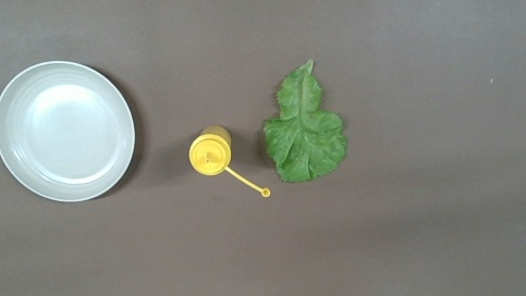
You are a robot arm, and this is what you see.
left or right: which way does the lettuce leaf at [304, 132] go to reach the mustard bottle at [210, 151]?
left
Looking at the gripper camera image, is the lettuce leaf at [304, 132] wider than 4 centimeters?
yes
